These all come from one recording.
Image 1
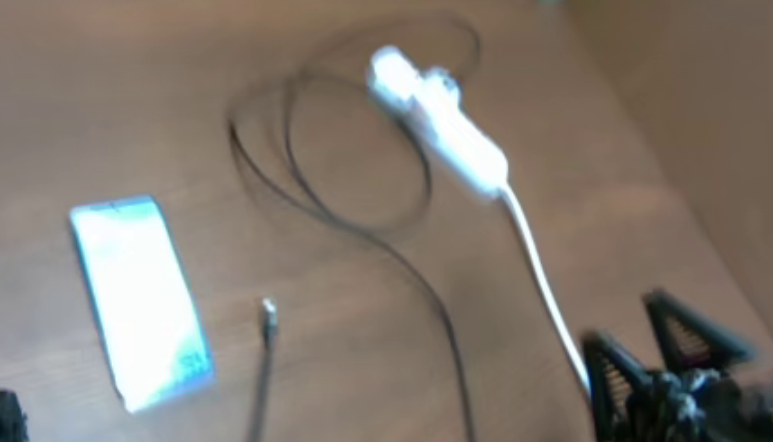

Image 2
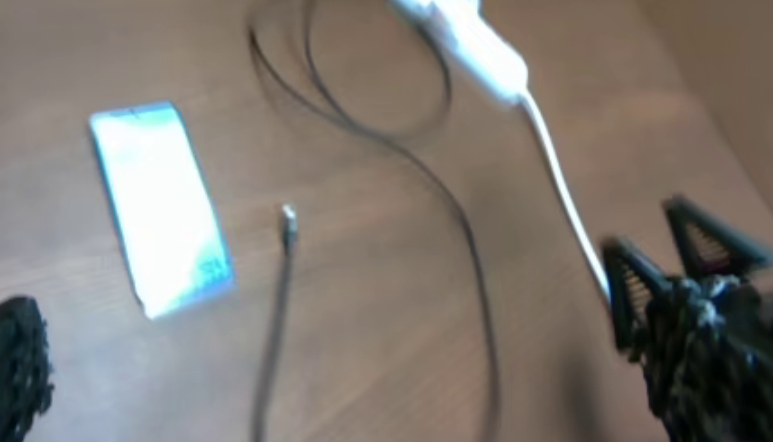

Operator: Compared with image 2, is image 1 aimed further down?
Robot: no
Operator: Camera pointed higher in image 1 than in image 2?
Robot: yes
